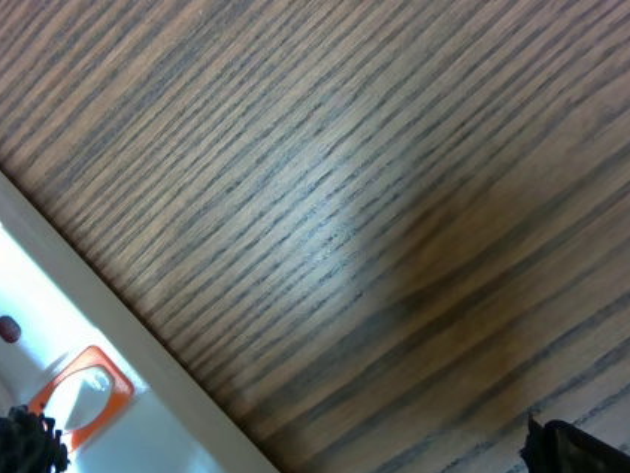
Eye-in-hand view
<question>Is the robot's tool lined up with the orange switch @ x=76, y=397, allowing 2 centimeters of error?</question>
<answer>nope</answer>
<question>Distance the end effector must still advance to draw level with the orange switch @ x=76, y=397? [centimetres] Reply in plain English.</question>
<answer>The forward offset of the orange switch @ x=76, y=397 from the gripper's fingertips along the tool axis is 1.7 centimeters.</answer>
